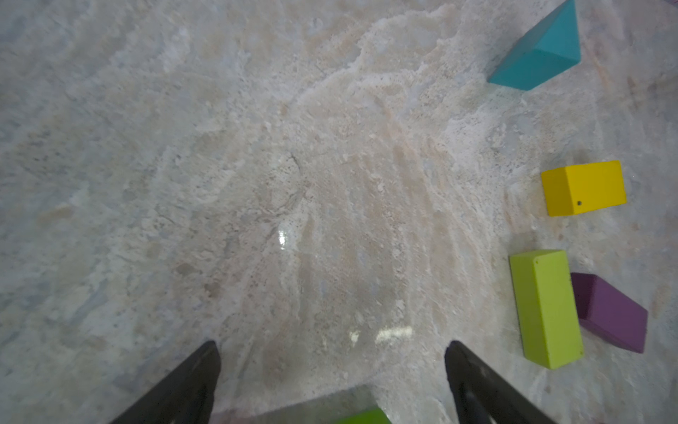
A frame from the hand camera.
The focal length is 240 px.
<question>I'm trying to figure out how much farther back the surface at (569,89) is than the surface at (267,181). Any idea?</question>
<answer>About 7.4 centimeters.</answer>
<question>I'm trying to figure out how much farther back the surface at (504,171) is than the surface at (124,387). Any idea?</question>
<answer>About 6.9 centimeters.</answer>
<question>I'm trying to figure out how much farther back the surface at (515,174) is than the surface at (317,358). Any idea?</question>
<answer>About 4.9 centimeters.</answer>
